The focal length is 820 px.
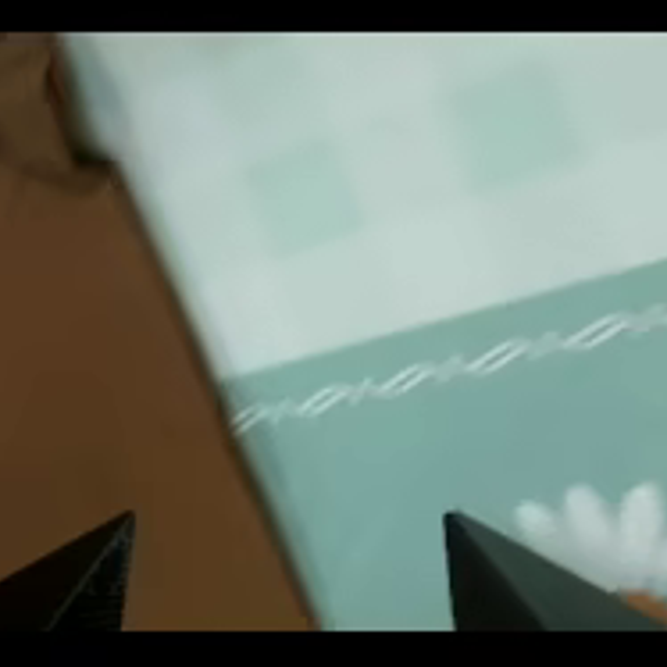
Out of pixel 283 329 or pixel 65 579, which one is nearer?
pixel 65 579

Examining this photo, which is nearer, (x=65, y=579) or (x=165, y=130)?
(x=65, y=579)

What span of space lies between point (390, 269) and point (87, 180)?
0.445 feet

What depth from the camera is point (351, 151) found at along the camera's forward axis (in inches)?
12.37

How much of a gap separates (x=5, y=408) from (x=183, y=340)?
0.100m

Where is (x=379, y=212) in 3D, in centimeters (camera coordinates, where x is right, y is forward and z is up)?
(1.7, 31.4, 4.6)

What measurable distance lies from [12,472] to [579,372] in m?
0.257

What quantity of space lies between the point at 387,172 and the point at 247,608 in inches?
7.81

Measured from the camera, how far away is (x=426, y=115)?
30.4cm

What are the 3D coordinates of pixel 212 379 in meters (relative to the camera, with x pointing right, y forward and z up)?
(-0.052, 0.346, -0.020)

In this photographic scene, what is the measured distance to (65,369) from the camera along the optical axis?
363 millimetres

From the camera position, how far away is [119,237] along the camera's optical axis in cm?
34.6

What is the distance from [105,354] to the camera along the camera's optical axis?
35.7 cm

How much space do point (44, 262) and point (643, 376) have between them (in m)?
0.249

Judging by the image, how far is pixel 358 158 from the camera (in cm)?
31.4

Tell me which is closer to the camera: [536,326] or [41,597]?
[41,597]

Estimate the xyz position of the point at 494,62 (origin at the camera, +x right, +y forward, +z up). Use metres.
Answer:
(0.056, 0.295, 0.094)

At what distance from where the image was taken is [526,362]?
0.308 m

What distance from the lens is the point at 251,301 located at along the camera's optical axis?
33.5 cm

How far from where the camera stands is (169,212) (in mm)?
339

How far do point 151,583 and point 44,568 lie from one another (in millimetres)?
232
